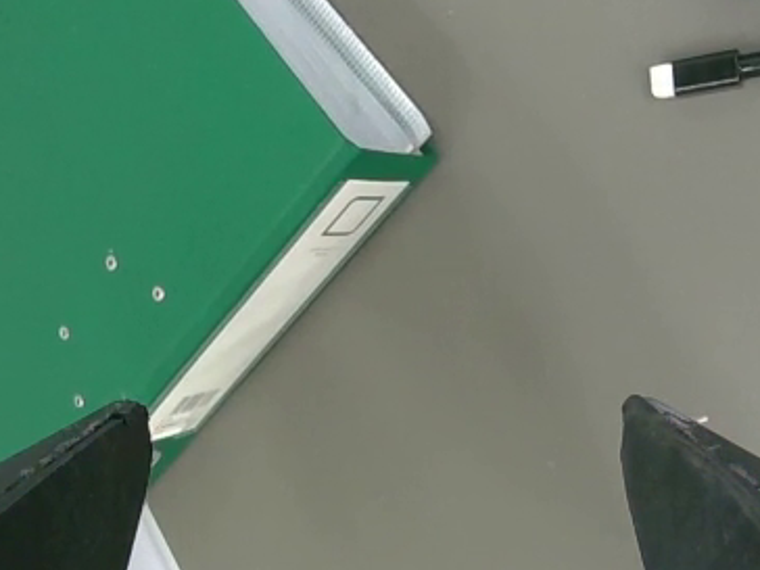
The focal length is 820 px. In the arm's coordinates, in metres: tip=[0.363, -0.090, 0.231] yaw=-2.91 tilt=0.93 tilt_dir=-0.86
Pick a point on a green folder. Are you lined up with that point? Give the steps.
Green folder: pixel (97, 124)
Where the gripper would land, going straight down: (667, 324)
Offset right in the picture ~ -0.237 m
Offset up in the picture ~ 0.090 m
Picture right, in the arm's axes = (cos(yaw), sin(yaw)) = (cos(-2.91), sin(-2.91)) = (-0.973, -0.230)
Picture up, in the arm's axes = (-sin(yaw), cos(yaw)) = (0.230, -0.973)
Move = offset right * picture right + offset up * picture up = -0.237 * (-0.973, -0.230) + 0.090 * (0.230, -0.973) = (0.251, -0.033) m
New position = tip + move = (0.363, -0.090) + (0.251, -0.033) = (0.614, -0.123) m
Length of the move = sqrt(0.251**2 + (-0.033)**2) = 0.253 m
Lined up (within 0.02 m)? 0.253 >= 0.02, so no
